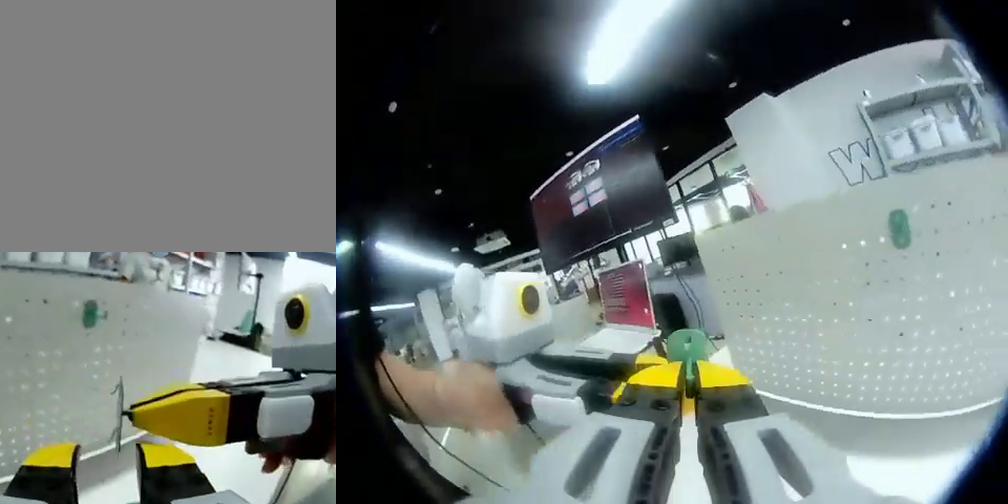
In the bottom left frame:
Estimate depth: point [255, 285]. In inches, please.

82.8 inches

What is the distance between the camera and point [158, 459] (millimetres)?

99 millimetres

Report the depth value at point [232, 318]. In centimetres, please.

497.1 centimetres

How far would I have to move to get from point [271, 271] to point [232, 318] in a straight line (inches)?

62.3 inches

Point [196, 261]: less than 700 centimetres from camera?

Yes

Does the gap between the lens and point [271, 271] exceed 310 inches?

No

